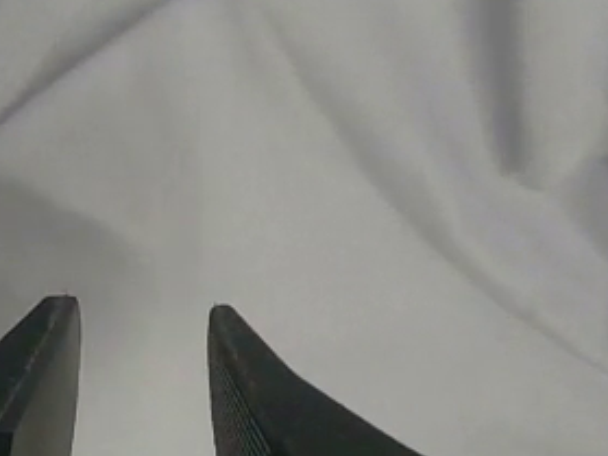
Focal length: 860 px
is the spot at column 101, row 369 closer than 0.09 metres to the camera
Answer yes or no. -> no
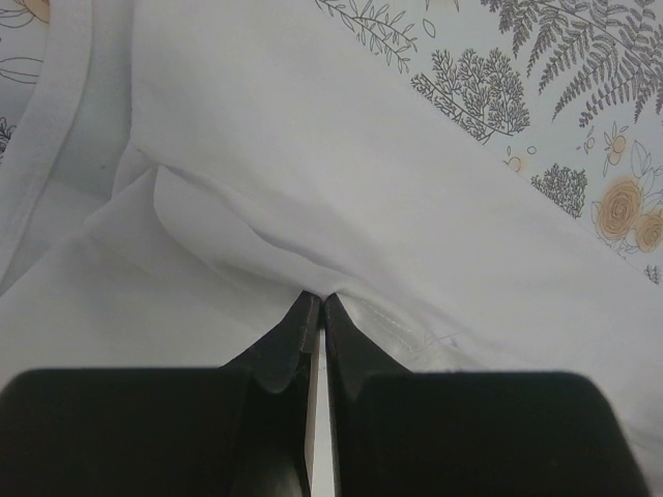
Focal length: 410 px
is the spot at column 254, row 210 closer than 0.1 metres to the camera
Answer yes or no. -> no
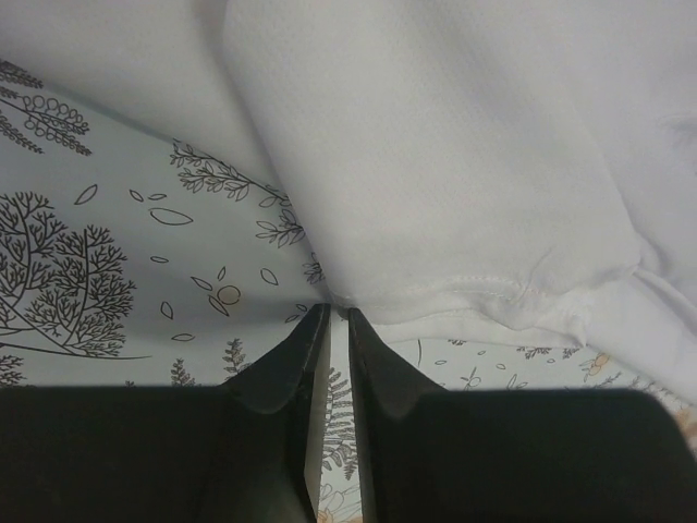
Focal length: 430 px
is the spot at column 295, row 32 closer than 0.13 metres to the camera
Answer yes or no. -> yes
